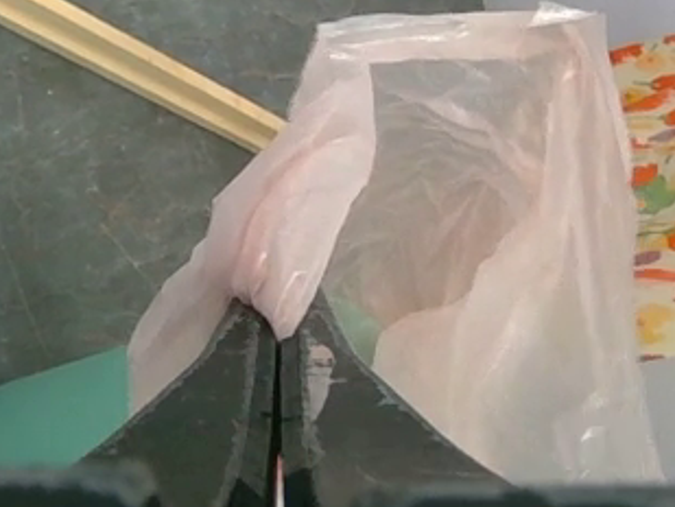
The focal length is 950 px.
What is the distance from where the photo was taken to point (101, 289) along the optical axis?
605 mm

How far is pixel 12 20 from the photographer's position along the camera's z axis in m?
0.578

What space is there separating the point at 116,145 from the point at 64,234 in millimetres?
77

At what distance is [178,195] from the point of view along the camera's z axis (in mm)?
662

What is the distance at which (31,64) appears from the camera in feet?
1.955

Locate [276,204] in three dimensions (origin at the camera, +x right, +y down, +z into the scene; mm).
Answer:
(-9, -7, 133)

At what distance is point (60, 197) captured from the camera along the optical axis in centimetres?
59.5

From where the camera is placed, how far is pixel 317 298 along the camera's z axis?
0.132 meters

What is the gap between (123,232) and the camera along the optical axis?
2.051ft

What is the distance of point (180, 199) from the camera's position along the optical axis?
26.04 inches

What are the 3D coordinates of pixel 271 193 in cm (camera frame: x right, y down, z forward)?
(-1.0, -0.9, 13.5)

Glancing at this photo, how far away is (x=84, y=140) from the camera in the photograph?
2.018ft

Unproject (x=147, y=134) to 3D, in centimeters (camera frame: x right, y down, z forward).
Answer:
(-13.4, -8.4, 65.3)
